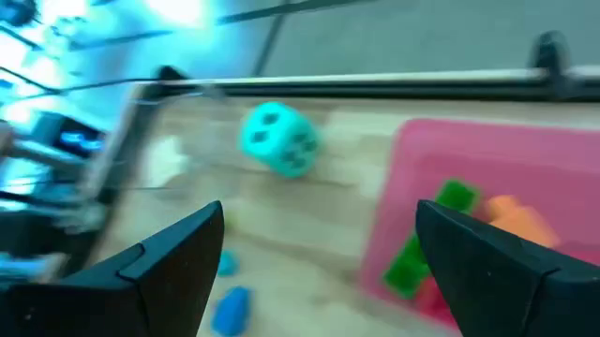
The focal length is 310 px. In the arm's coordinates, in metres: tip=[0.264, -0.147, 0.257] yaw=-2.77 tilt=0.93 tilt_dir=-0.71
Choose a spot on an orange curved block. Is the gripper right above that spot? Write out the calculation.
Orange curved block: pixel (517, 219)
Spot straight below the gripper: (445, 273)
Error right in the image ≈ 0.073 m
Error up in the image ≈ 0.040 m
Image right, in the arm's axes = (cos(yaw), sin(yaw)) = (cos(-2.77), sin(-2.77)) = (-0.932, -0.363)
Image up, in the arm's axes = (-sin(yaw), cos(yaw)) = (0.363, -0.932)
Move = error right × image right + error up × image up = 0.073 × (-0.932, -0.363) + 0.040 × (0.363, -0.932) = (-0.054, -0.064) m
New position = tip + move = (0.264, -0.147) + (-0.054, -0.064) = (0.210, -0.211) m
Distance to move = √((-0.054)² + (-0.064)²) = 0.084 m
Lined up (within 0.02 m)? 0.084 ≥ 0.02, so no
